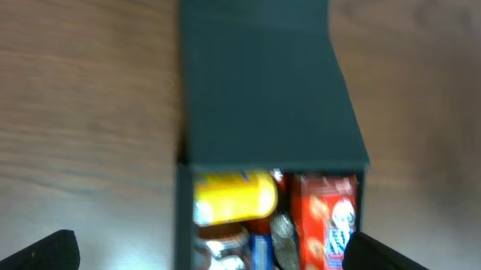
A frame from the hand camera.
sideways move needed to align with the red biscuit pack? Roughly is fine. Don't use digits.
right five inches
